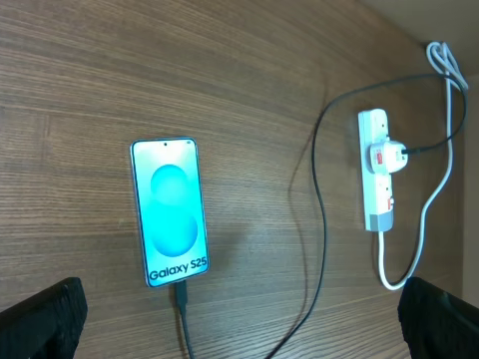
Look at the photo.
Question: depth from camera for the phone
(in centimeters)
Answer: 33

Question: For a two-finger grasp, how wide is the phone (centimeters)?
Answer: 7

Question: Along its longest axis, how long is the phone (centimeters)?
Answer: 15

